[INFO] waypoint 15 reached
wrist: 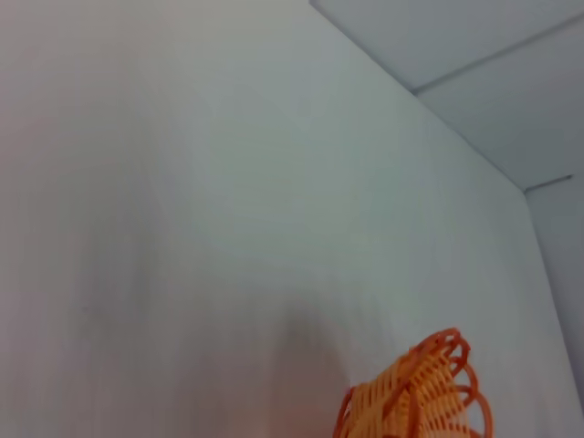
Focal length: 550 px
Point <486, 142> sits 64.8 centimeters from the camera.
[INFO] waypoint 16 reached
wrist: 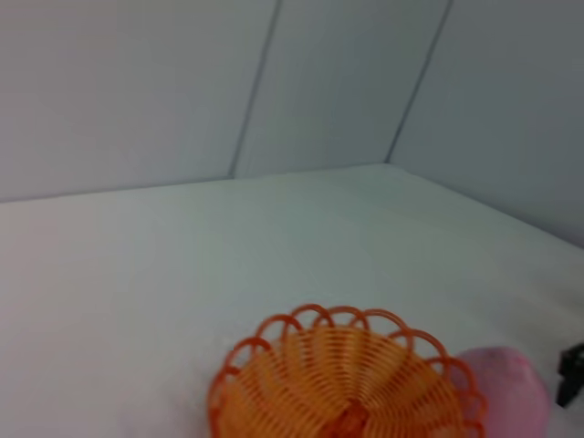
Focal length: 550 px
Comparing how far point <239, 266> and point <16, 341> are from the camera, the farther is point <239, 266>.
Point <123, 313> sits 34.4 centimeters from the camera.
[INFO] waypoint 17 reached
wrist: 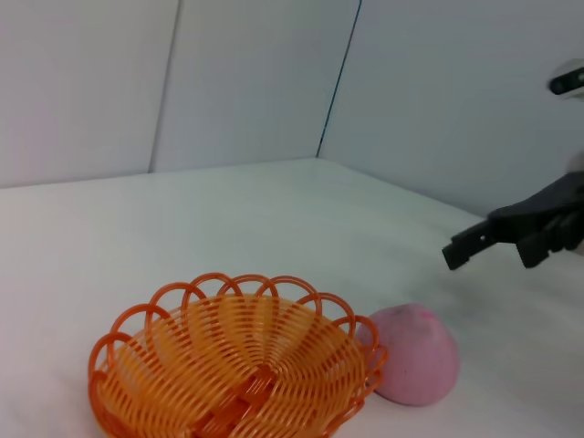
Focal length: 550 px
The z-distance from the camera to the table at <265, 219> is 56.1 centimeters.
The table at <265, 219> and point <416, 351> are 27.7 centimeters apart.
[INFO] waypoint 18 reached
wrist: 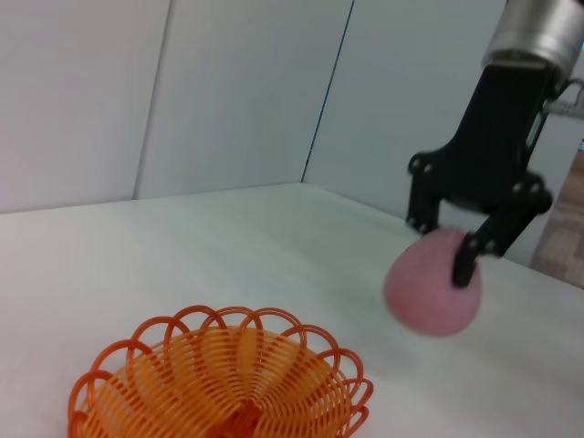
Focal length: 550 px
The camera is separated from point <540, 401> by 40.8 centimeters.
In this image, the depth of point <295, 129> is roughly 81.0 centimeters.
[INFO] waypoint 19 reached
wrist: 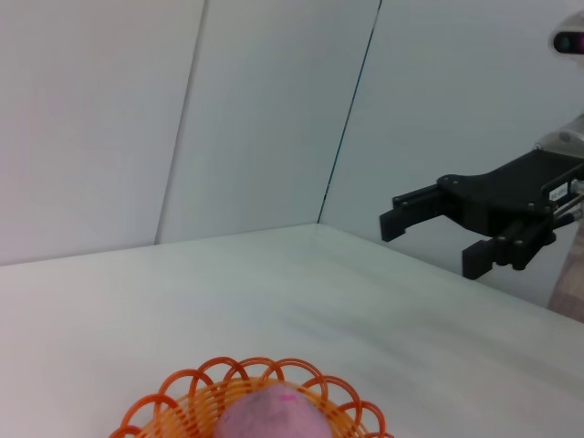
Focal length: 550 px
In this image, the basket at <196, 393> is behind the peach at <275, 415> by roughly 4.1 centimeters.
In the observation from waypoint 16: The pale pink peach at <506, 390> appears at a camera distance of 31.3 centimeters.
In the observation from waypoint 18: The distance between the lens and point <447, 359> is 43.7 centimeters.
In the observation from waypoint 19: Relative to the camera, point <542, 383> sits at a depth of 51.6 centimeters.
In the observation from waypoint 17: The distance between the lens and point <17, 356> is 28.1 centimeters.
